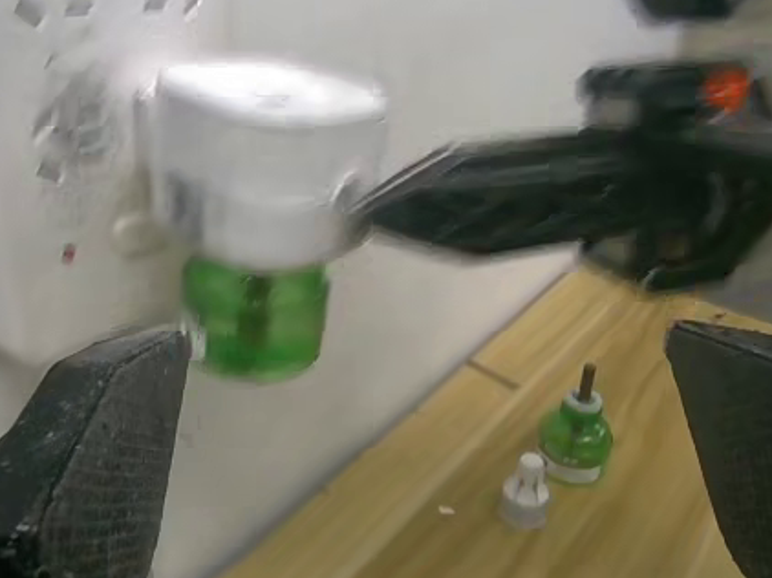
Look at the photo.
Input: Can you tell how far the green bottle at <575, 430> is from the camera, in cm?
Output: 41.0
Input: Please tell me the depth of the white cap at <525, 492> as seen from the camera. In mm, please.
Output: 385
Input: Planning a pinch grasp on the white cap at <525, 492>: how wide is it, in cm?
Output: 2.5
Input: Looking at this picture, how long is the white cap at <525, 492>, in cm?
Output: 4.1
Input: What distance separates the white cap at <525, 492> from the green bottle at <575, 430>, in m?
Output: 0.051
